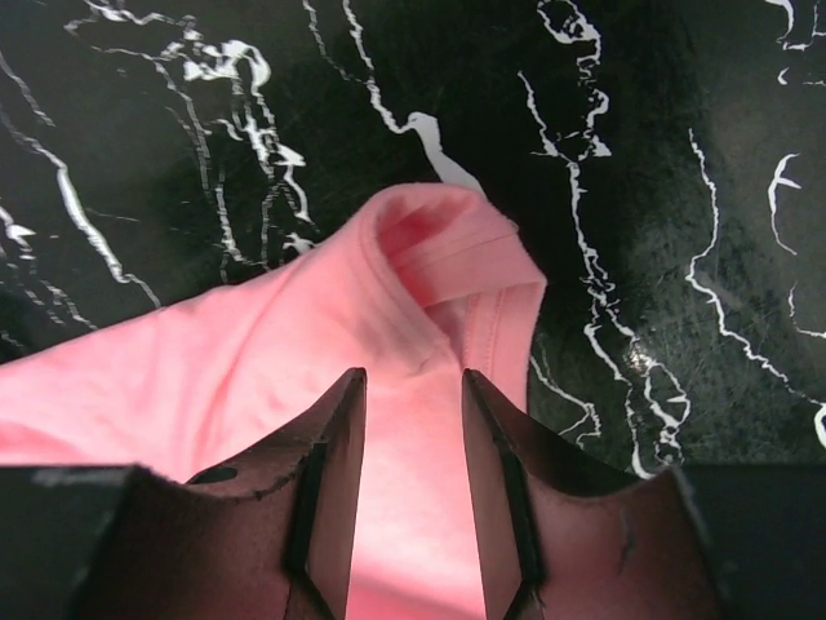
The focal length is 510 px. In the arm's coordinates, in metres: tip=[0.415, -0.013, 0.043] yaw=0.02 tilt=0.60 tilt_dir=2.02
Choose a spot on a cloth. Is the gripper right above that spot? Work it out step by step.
Cloth: at (422, 291)
Going straight down, the gripper lands at: (428, 356)
Error right in the picture ≈ -0.002 m
Error up in the picture ≈ 0.023 m
Picture right, in the arm's axes = (cos(yaw), sin(yaw)) = (cos(0.02), sin(0.02)) = (1.000, 0.020)
Picture up, in the arm's axes = (-sin(yaw), cos(yaw)) = (-0.020, 1.000)
Move = error right · picture right + error up · picture up = -0.002 · (1.000, 0.020) + 0.023 · (-0.020, 1.000) = (-0.002, 0.023) m
Goal = tip + move = (0.415, -0.013) + (-0.002, 0.023) = (0.413, 0.010) m
Distance to move = √((-0.002)² + 0.023²) = 0.023 m
Lined up (within 0.02 m)? 0.023 ≥ 0.02, so no
